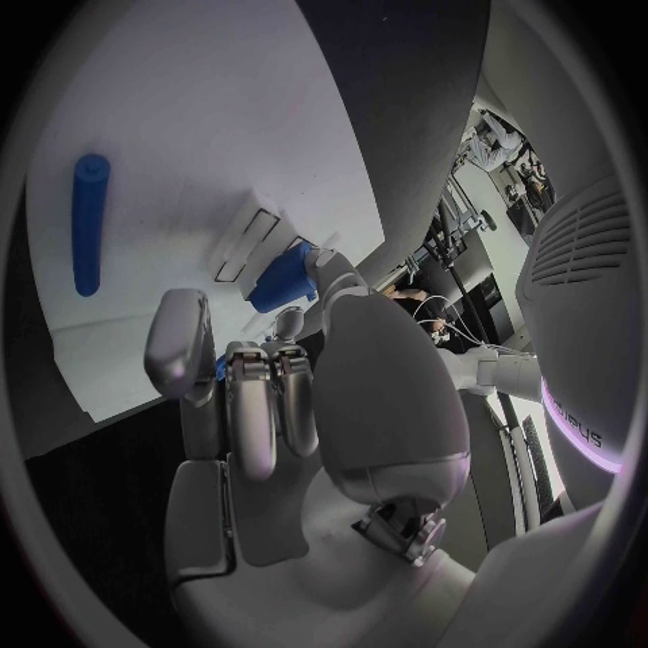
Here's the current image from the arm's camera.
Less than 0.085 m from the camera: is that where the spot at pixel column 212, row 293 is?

No.

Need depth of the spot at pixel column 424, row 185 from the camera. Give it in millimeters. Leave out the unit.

220

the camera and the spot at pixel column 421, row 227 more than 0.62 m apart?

No.

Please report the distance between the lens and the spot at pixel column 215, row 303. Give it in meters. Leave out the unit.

0.153

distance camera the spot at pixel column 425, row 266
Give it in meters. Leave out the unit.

1.435

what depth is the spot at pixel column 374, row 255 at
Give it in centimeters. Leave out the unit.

37.5

